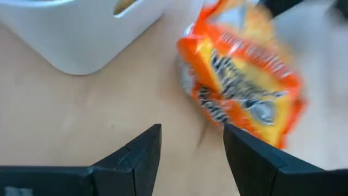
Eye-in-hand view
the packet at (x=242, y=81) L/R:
right
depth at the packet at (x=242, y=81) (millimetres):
137
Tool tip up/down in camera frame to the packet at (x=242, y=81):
up
